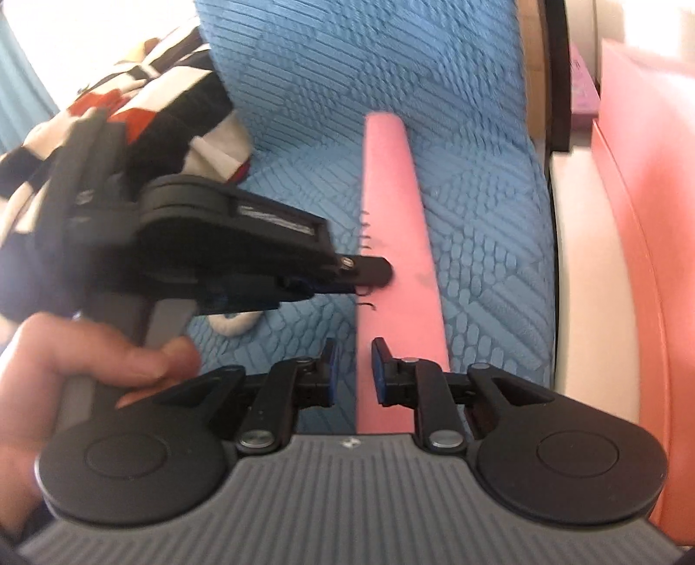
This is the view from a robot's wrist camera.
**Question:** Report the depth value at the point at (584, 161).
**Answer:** 23.7 cm

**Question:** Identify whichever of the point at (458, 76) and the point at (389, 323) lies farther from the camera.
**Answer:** the point at (458, 76)

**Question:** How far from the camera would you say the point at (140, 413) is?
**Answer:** 5.7 cm

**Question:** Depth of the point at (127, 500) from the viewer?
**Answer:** 3.3 cm

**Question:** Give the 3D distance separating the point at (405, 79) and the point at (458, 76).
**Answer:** 5.5 cm

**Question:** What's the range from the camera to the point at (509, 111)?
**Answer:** 24.8 cm

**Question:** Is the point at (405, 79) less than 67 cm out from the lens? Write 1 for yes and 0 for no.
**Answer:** 1

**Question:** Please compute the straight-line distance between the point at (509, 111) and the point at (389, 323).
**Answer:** 23.8 cm

